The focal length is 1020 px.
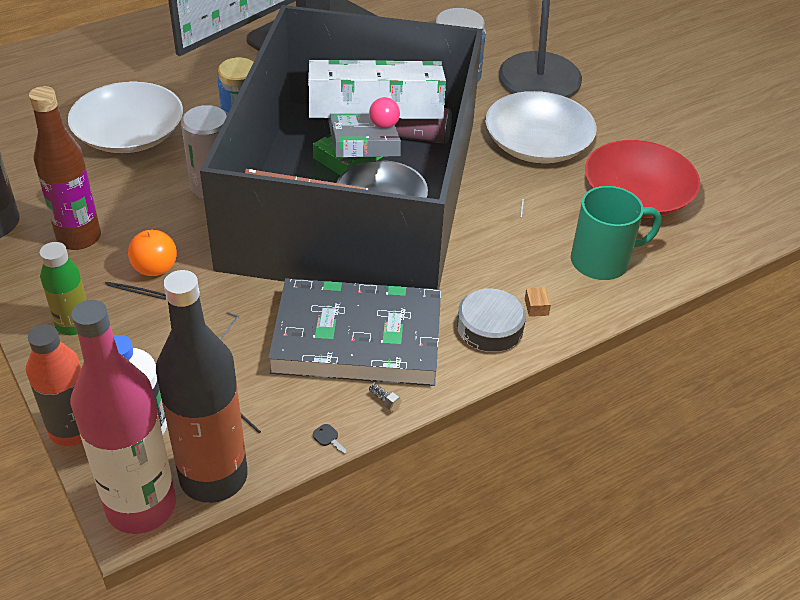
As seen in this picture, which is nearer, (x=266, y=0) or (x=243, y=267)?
(x=243, y=267)

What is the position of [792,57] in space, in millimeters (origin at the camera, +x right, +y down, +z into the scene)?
(682, -421, 1778)

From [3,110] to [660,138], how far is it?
1027 mm

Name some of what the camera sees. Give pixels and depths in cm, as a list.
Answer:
- bowl (125, 116): 158.9 cm

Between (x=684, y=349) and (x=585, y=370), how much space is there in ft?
0.880

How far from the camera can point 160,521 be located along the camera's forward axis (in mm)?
1086

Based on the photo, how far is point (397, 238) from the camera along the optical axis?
4.147ft

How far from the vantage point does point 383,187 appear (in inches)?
58.46

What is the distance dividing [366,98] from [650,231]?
443mm

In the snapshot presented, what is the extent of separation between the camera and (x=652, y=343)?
2561 millimetres

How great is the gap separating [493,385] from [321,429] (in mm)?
217

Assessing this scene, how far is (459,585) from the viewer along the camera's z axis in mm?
2079

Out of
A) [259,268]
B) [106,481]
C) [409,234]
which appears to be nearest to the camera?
[106,481]

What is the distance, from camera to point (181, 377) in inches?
38.31

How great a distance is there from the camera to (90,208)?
4.451 feet

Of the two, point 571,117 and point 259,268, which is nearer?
point 259,268

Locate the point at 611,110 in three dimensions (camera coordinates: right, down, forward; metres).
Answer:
(0.341, -0.305, 1.650)

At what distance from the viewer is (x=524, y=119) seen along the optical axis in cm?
161.0
